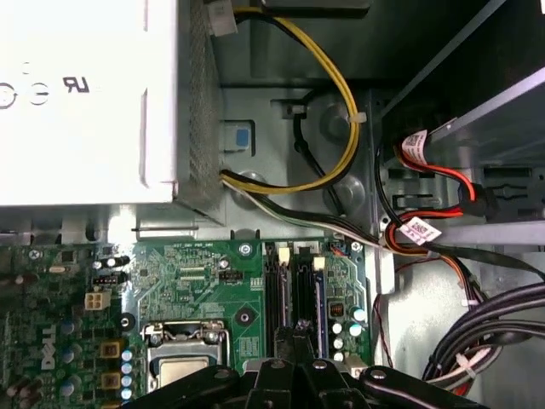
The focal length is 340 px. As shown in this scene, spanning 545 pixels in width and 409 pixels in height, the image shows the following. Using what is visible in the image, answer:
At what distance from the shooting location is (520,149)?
0.19 m

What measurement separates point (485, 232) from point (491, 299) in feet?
0.22

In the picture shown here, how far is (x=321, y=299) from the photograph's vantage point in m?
0.20

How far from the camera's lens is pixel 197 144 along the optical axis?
0.12 meters

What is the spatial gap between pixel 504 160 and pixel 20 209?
0.845 ft

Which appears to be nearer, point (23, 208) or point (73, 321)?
point (23, 208)

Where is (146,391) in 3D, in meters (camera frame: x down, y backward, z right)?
(0.111, -0.203, -0.075)

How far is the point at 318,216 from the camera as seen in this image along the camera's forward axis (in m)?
0.22

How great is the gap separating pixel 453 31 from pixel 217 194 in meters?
0.15

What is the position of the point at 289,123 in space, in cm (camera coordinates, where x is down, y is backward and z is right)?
(-6.1, -24.1, 1.3)

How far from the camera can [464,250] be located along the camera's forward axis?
6.35 inches

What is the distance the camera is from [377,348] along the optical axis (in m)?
0.23

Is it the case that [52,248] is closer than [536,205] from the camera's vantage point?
Yes

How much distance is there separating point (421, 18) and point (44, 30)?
0.16 meters

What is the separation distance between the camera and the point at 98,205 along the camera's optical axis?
0.273 ft

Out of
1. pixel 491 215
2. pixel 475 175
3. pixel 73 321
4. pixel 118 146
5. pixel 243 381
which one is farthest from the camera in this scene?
pixel 475 175

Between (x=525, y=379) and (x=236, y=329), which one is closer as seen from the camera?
(x=236, y=329)

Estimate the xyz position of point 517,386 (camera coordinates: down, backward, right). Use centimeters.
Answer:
(12.8, -24.2, 17.8)

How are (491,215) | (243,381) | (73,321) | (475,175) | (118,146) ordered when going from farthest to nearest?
(475,175), (73,321), (491,215), (243,381), (118,146)

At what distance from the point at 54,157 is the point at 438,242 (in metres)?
0.15

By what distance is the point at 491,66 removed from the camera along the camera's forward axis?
0.423 ft

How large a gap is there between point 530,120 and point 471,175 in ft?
0.34

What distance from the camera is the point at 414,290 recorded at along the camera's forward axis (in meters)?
0.24
